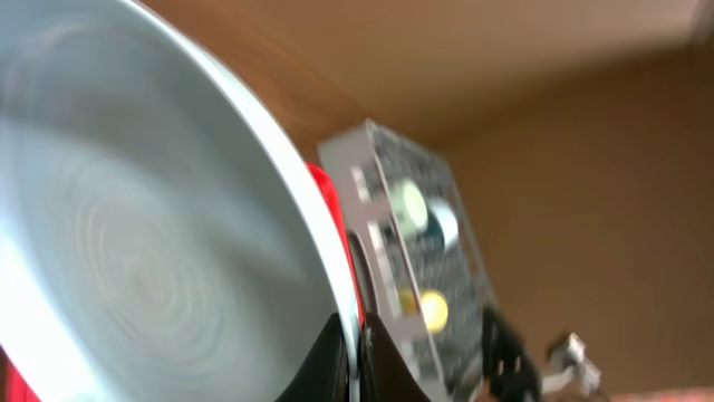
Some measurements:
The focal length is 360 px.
Now find how far the spot at 112,223 is from the spot at 427,274. Answer in cm.
=> Best guess: 67.3cm.
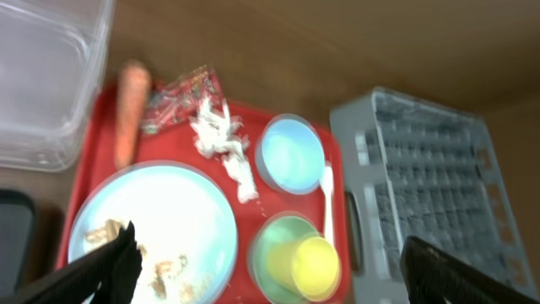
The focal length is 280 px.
Now find how far the spot at 246,68 is from the spot at 461,77. Answer in cm.
=> Best guess: 64.5cm.
